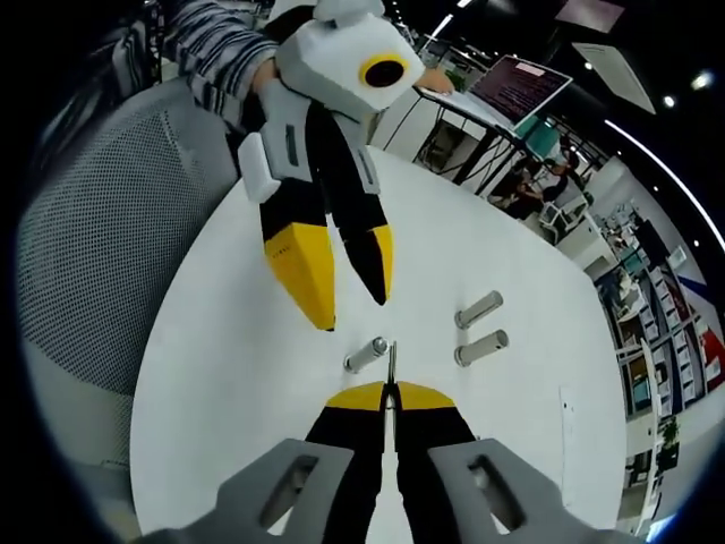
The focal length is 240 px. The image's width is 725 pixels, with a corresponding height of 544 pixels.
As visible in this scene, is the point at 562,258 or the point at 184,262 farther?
the point at 562,258

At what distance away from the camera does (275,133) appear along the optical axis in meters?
0.09

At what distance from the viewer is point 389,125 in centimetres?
170.7

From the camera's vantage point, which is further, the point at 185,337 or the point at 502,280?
the point at 502,280

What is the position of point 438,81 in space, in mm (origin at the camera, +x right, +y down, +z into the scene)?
(129, -410, 363)

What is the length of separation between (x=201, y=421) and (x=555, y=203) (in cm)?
278.1

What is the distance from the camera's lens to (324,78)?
0.301 ft

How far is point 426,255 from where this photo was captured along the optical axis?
0.33 metres

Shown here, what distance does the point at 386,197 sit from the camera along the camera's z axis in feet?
1.20

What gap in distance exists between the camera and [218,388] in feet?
0.48

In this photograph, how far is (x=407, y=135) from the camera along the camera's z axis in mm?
1745

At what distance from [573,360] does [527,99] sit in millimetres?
619

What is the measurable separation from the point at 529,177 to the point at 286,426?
100.79 inches

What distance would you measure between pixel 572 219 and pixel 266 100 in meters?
3.90

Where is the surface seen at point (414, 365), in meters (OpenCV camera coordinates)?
(0.038, 0.089, 0.231)

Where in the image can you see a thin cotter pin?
(392,367)

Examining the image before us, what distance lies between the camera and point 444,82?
36.9 cm

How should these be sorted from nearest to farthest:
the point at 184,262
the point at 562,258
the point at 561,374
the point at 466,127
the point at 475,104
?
the point at 184,262
the point at 561,374
the point at 475,104
the point at 562,258
the point at 466,127
